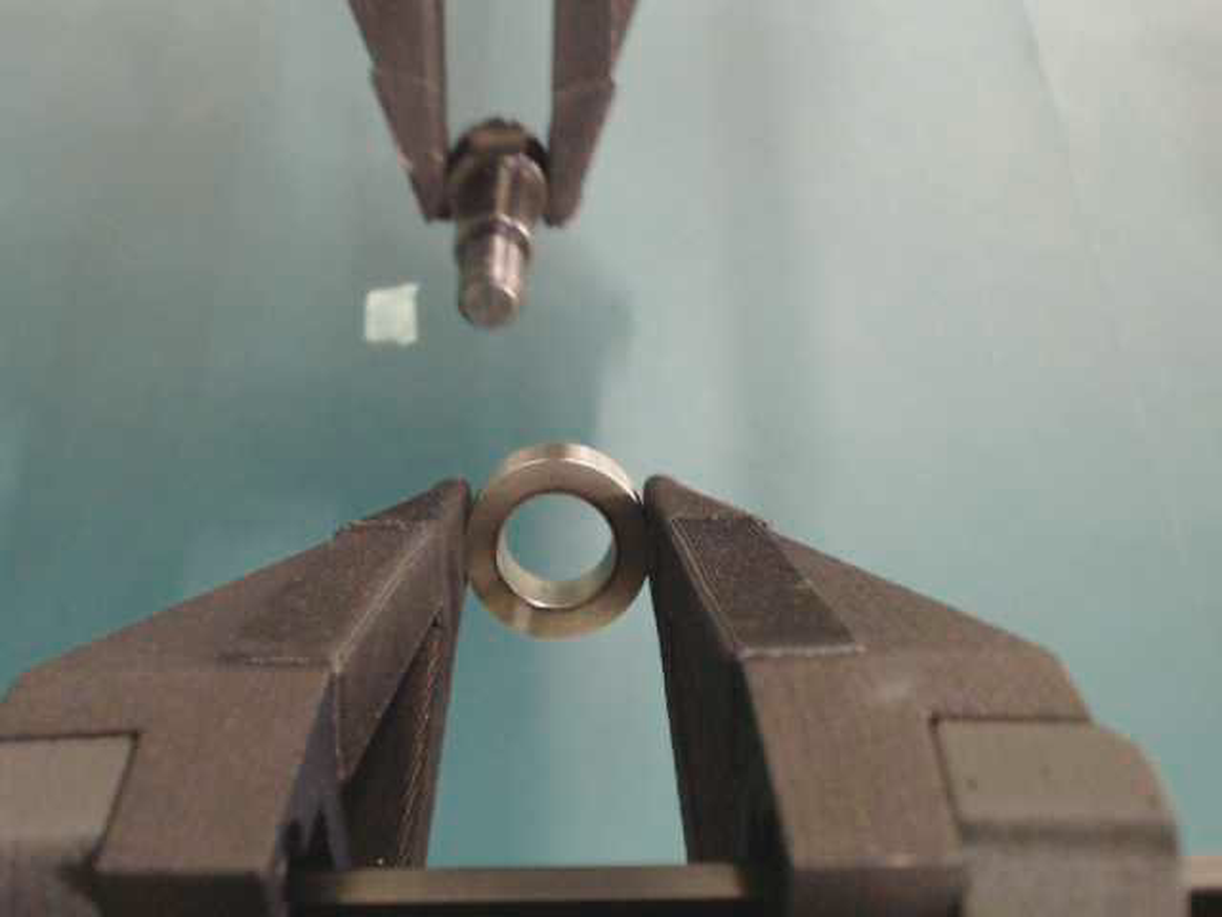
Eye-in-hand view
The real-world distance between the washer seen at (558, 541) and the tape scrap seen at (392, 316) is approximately seven centimetres.
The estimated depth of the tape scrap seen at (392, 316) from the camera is twenty-eight centimetres.
